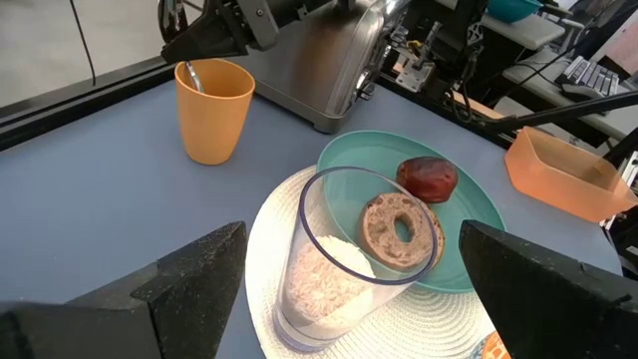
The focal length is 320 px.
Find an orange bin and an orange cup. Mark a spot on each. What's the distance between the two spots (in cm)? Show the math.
Orange bin: at (559, 174), depth ≈ 52.1 cm
Orange cup: at (213, 110), depth ≈ 32.7 cm
Offset across the image ≈ 50.1 cm
Depth offset = 52.1 - 32.7 = 19.4 cm
Straight-line distance = sqrt(offset across the image^2 + depth offset^2) = sqrt(50.1^2 + 19.4^2) = 53.7 cm
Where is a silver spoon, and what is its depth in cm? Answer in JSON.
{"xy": [195, 81], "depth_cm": 34.5}
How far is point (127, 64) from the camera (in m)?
1.982
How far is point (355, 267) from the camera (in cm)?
23.5
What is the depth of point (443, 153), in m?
0.577
